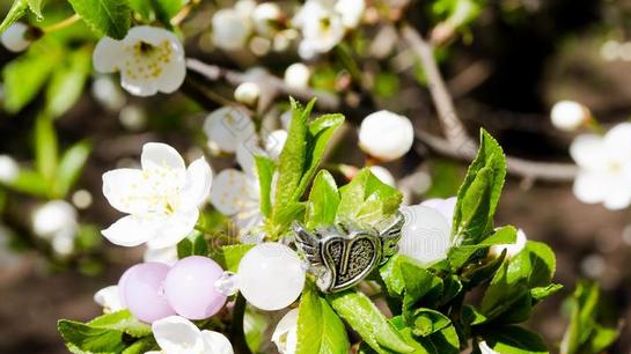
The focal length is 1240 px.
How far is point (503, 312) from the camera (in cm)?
20.0
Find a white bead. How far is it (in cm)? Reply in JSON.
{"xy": [271, 277], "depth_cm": 18.2}
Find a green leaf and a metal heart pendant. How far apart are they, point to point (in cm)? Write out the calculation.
Green leaf: pixel (316, 348), depth ≈ 18.6 cm
Metal heart pendant: pixel (346, 250), depth ≈ 18.2 cm
Gap across the image ≈ 1.5 cm
Depth gap = 18.6 - 18.2 = 0.4 cm
Total distance = √(gap across the image² + depth gap²) = √(1.5² + 0.4²) = 1.6 cm
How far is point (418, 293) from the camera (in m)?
0.185
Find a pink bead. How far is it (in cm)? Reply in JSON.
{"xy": [195, 287], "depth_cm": 18.6}
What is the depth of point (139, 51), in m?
0.236
